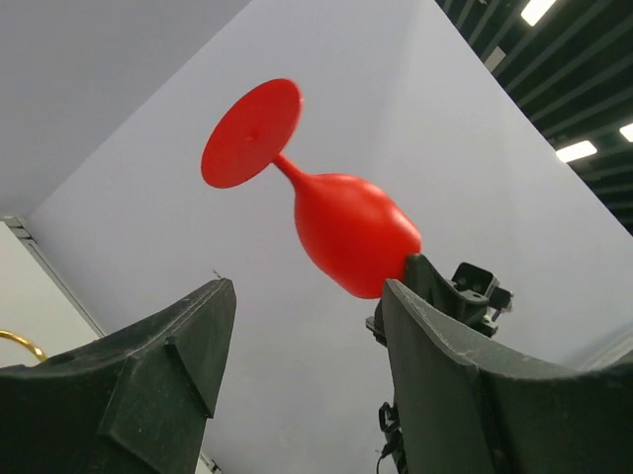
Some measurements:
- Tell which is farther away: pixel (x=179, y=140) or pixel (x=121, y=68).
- Pixel (x=179, y=140).
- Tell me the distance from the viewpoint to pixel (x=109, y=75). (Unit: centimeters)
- 67.2 centimeters.
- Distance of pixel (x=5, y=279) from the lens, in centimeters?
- 66.3 centimeters.
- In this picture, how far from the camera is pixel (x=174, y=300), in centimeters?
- 81.3 centimeters.
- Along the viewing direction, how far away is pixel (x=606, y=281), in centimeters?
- 77.4 centimeters.
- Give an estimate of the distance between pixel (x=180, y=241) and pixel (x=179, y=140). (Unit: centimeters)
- 20.9 centimeters.
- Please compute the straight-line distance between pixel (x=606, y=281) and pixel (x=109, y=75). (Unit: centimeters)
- 102.6 centimeters.
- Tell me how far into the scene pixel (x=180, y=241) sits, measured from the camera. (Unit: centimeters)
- 80.9 centimeters.
